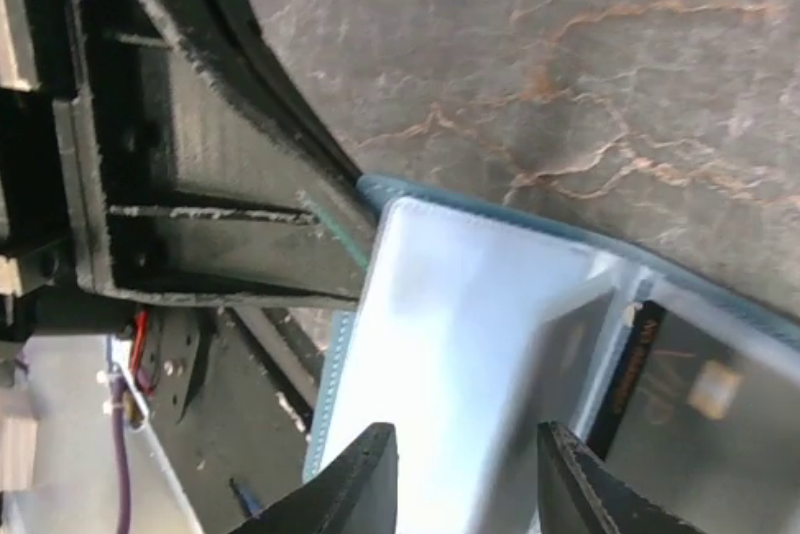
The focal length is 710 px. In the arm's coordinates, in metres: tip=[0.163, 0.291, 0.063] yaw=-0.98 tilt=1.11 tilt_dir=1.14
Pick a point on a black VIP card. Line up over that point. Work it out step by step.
Black VIP card: at (715, 434)
Going straight down, the gripper lands at: (619, 415)
Gap right in the image ~ 0.027 m
Gap up in the image ~ -0.003 m
Image right, in the arm's axes = (cos(yaw), sin(yaw)) = (cos(-0.98), sin(-0.98)) = (0.557, -0.830)
Image up, in the arm's axes = (-sin(yaw), cos(yaw)) = (0.830, 0.557)
Move = gap right * image right + gap up * image up = 0.027 * (0.557, -0.830) + (-0.003) * (0.830, 0.557) = (0.013, -0.024) m
New position = tip + move = (0.163, 0.291) + (0.013, -0.024) = (0.176, 0.267) m
Length of the move = sqrt(0.013**2 + (-0.024)**2) = 0.027 m
Lined up before the move (within 0.02 m)? 0.027 >= 0.02, so no
